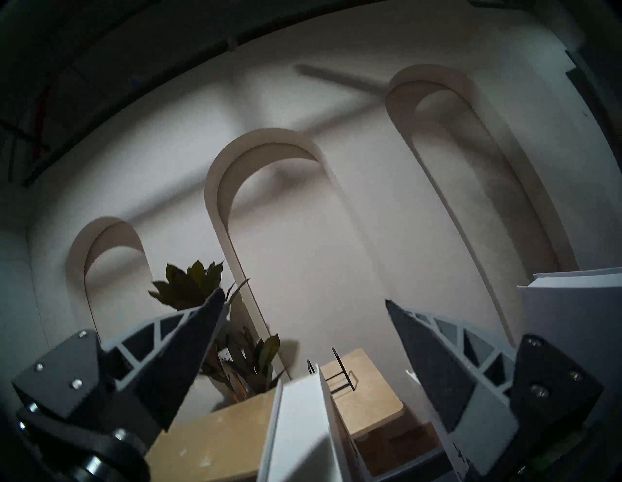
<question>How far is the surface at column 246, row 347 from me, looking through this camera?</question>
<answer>roughly 4.0 feet</answer>
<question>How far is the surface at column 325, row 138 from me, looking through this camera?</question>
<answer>roughly 4.8 feet</answer>
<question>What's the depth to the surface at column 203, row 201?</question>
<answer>roughly 4.7 feet</answer>
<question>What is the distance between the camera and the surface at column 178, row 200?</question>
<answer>roughly 4.8 feet</answer>
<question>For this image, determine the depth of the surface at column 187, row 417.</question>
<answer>roughly 4.6 feet</answer>
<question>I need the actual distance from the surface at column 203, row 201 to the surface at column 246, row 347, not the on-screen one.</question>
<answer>roughly 2.9 feet</answer>
